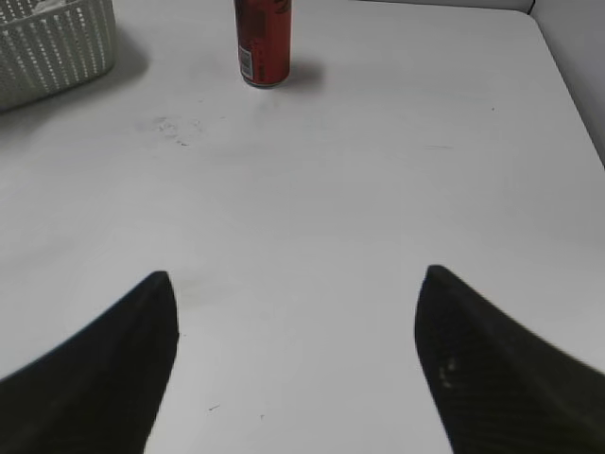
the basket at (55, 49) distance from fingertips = 17.3 inches
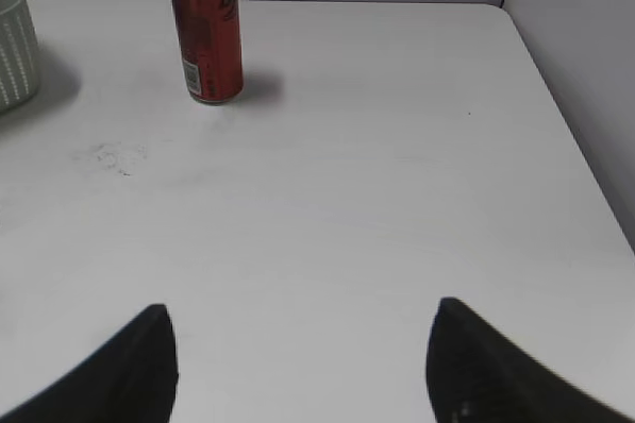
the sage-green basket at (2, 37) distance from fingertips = 17.5 inches
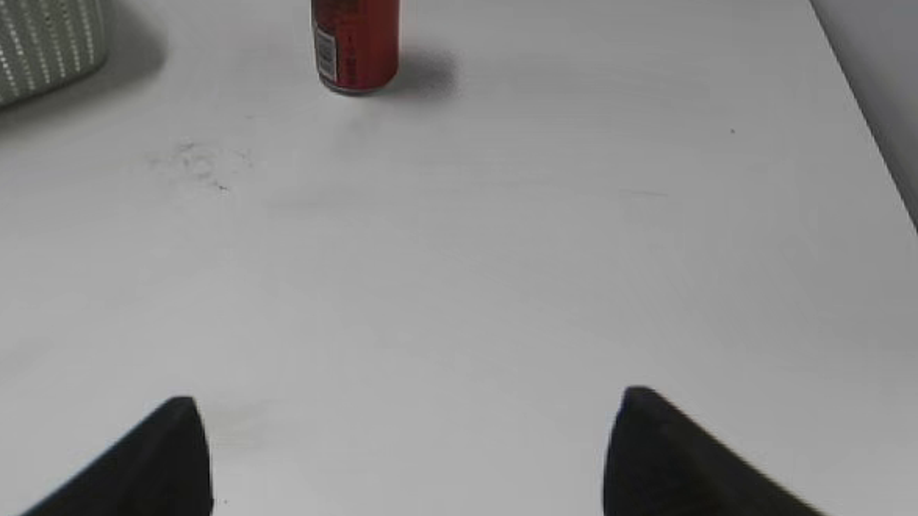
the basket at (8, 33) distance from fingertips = 17.3 inches
